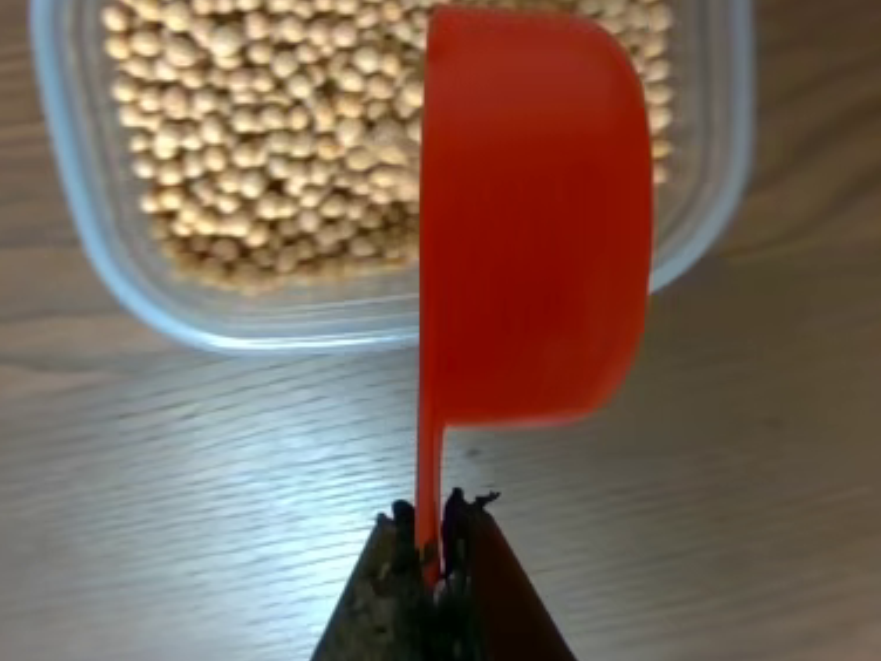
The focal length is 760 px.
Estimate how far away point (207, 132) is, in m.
0.188
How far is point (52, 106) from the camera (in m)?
0.170
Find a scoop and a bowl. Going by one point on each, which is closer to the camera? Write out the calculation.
Scoop: pixel (537, 176), depth ≈ 9.4 cm
Bowl: pixel (354, 315), depth ≈ 19.4 cm
Depths: 9.4 < 19.4
Closer to the camera: scoop
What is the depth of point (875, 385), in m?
0.273
